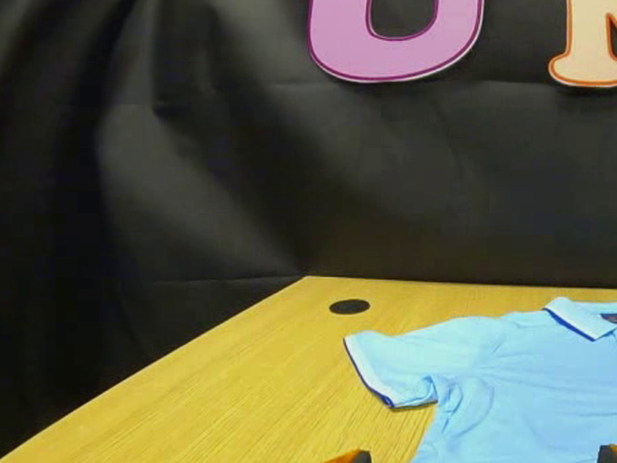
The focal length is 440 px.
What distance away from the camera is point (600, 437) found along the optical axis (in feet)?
0.673

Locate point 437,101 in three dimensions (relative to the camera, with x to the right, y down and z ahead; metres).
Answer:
(0.167, -0.212, 0.572)

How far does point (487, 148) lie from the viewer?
548mm

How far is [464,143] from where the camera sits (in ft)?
1.844

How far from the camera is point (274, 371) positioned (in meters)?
0.386

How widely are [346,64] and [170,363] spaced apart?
0.503 metres

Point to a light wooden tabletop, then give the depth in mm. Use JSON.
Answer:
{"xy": [219, 417], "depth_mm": 313}

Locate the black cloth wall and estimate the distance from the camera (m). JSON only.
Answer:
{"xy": [463, 174], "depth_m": 0.569}

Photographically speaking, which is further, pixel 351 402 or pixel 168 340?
pixel 168 340

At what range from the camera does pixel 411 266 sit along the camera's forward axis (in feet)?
2.049

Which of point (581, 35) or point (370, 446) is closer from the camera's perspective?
point (370, 446)

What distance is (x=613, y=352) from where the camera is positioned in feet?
1.050

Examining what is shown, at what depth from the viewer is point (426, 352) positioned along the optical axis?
0.388m

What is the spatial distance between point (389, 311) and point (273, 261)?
26.1 cm

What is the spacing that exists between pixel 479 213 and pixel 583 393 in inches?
13.72

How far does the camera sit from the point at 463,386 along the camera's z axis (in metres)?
0.315

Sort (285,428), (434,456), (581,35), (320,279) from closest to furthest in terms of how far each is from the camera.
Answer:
1. (434,456)
2. (285,428)
3. (581,35)
4. (320,279)

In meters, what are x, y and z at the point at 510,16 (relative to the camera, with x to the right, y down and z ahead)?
(0.246, -0.358, 0.504)

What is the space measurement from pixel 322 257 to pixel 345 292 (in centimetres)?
10.1
